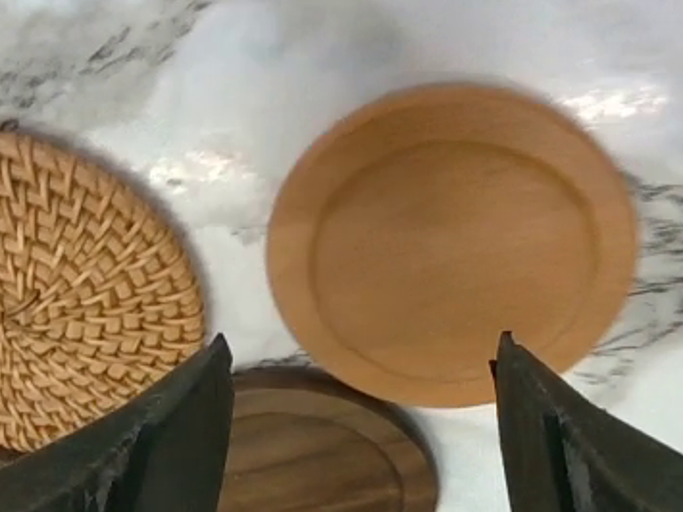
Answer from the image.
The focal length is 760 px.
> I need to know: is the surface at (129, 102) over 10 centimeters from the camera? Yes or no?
Yes
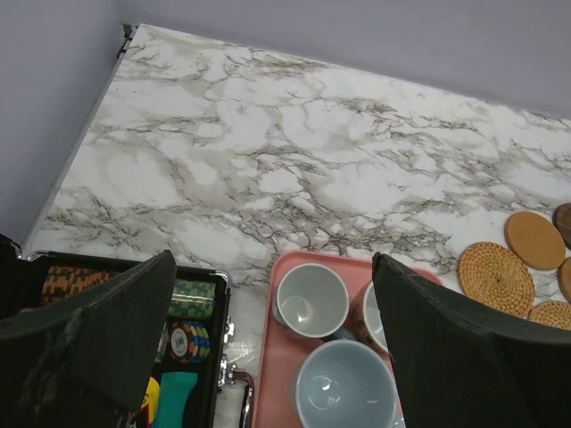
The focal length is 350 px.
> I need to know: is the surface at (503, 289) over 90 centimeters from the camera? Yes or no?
No
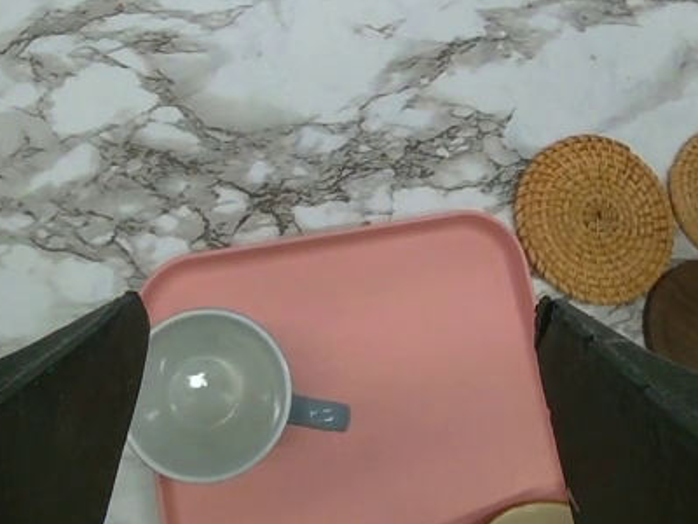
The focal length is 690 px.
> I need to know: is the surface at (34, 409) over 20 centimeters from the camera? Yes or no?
No
